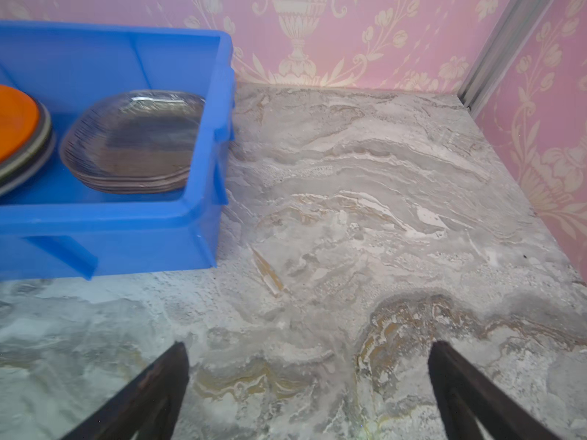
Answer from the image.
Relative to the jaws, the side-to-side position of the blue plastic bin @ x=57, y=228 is 14 centimetres to the left.
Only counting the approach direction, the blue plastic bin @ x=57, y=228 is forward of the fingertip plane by 6 centimetres.
